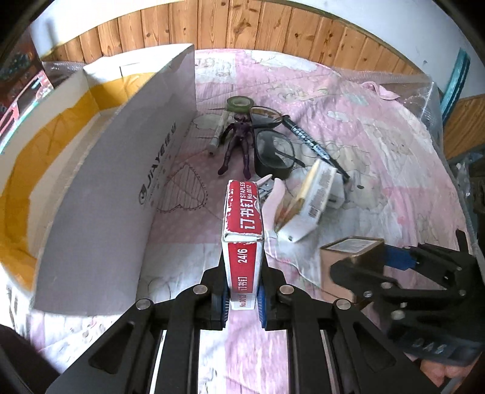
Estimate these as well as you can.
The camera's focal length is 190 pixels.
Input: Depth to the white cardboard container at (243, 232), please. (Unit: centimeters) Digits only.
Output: 6.2
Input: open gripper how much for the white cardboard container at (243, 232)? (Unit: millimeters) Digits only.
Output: 14
